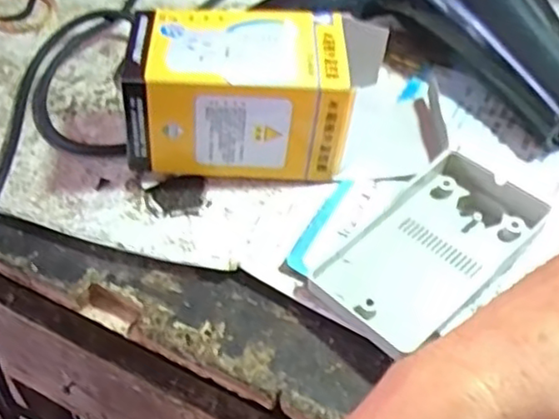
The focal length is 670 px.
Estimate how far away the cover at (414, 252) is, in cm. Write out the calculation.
Endpoints: (355, 324), (512, 182)
Physical size ≈ 10.8 cm
Size in the image = √((512 - 355)² + (324 - 182)²) = 212 px
Distance = focal length · physical size / size in the image = 670 · 10.8 / 212 = 34.1 cm
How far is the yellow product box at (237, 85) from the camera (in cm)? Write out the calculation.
Endpoints: (121, 69), (377, 80)
Physical size ≈ 14.8 cm
Size in the image = √((377 - 121)² + (80 - 69)²) = 256 px
Distance = focal length · physical size / size in the image = 670 · 14.8 / 256 = 38.7 cm
